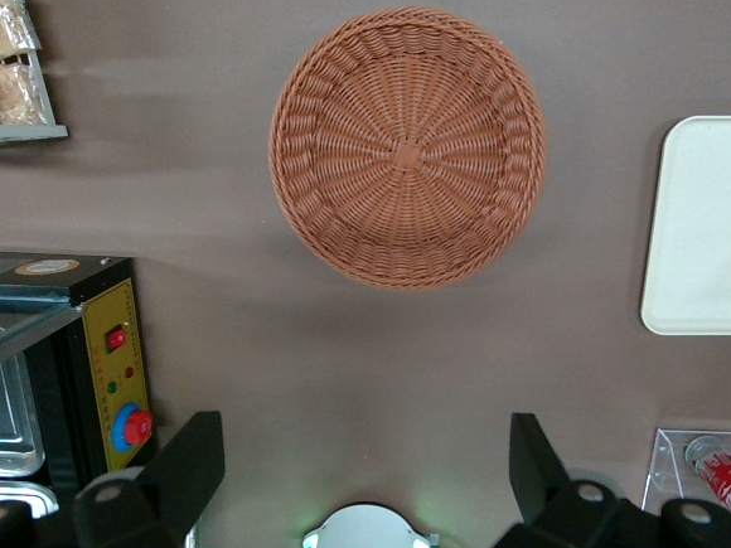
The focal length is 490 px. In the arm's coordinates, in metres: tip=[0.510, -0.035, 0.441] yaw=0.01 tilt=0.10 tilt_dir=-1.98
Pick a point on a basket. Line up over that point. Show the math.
Basket: pixel (406, 146)
Going straight down, the gripper lands at: (408, 216)
Error right in the image ≈ -0.001 m
Error up in the image ≈ 0.080 m
Image right, in the arm's axes = (cos(yaw), sin(yaw)) = (cos(0.01), sin(0.01)) = (1.000, 0.010)
Image up, in the arm's axes = (-sin(yaw), cos(yaw)) = (-0.010, 1.000)
Move = error right * image right + error up * image up = -0.001 * (1.000, 0.010) + 0.080 * (-0.010, 1.000) = (-0.002, 0.080) m
Target = tip + move = (0.510, -0.035) + (-0.002, 0.080) = (0.508, 0.045) m
Length of the move = sqrt((-0.002)^2 + 0.080^2) = 0.080 m
Lined up already (within 0.02 m)? 0.080 >= 0.02, so no
